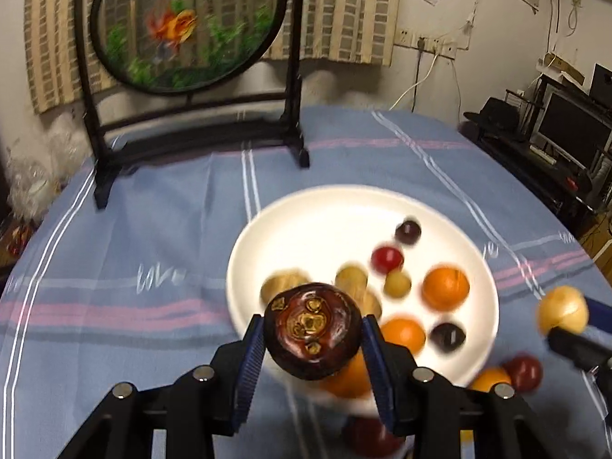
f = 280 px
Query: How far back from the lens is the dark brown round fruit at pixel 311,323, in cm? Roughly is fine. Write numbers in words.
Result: eleven centimetres
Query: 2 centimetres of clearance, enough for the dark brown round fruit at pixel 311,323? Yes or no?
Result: no
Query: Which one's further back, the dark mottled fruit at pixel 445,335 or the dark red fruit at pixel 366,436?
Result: the dark mottled fruit
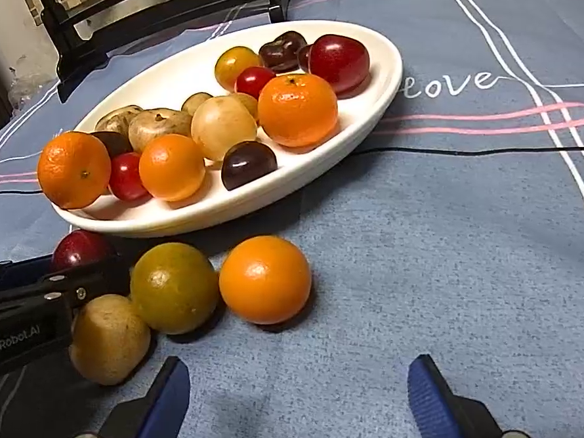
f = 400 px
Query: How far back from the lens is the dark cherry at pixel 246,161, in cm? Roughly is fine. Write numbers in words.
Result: nineteen centimetres
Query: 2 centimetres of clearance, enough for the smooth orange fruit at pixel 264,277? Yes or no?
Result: no
